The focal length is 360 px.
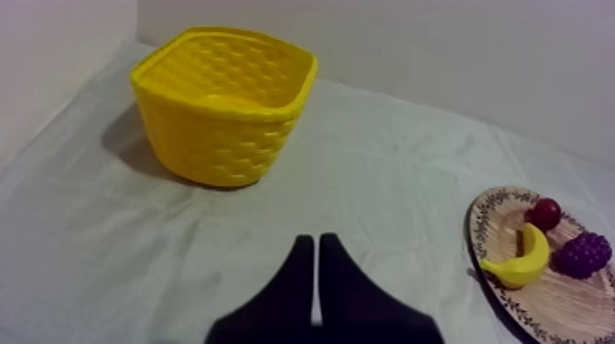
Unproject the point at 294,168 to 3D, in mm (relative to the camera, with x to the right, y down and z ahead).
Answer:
(-17, -8, 456)

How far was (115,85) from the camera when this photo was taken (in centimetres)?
50.8

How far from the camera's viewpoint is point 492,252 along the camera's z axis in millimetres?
402

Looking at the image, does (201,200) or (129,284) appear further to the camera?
(201,200)

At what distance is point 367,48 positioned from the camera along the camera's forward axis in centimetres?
64.4

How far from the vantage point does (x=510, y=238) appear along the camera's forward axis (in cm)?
43.8

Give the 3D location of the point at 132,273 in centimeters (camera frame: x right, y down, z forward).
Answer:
(-15.9, 8.9, 28.4)

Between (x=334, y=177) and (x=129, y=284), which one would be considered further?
(x=334, y=177)

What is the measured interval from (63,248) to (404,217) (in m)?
0.390

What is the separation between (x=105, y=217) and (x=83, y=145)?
0.136 m

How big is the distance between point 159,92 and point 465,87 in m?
0.609

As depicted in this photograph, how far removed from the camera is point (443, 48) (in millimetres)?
632

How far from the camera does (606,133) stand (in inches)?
27.88

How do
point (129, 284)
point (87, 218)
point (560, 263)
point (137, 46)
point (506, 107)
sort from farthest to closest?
point (506, 107) → point (137, 46) → point (560, 263) → point (87, 218) → point (129, 284)

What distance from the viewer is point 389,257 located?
375mm

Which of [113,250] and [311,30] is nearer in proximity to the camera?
[113,250]

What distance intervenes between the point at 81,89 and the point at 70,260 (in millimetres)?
337

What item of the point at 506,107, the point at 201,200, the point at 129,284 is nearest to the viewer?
the point at 129,284

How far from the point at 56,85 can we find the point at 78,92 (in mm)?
62

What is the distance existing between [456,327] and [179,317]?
266 mm

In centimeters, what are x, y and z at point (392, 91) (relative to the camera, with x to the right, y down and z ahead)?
(17.2, -16.8, 69.2)

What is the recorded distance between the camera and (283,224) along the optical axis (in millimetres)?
377

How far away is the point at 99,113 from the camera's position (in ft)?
1.459
